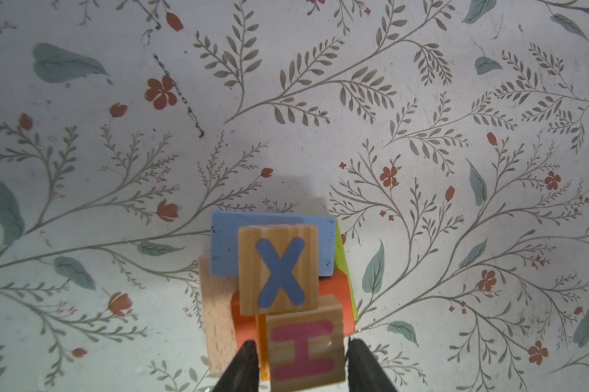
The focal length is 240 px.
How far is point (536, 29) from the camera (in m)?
0.181
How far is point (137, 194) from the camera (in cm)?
13.4
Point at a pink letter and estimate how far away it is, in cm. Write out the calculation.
Position in the image: (295, 331)
Edge pixels: (298, 323), (305, 376)
Span in pixels = sqrt((305 - 298)**2 + (376 - 323)**2) = 53 px
Real span ~ 1.9 cm
Distance = focal length * real span / span in pixels = 240 * 1.9 / 53 = 8.6 cm
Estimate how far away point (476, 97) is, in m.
0.173
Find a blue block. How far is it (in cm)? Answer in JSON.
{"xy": [220, 262], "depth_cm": 11.5}
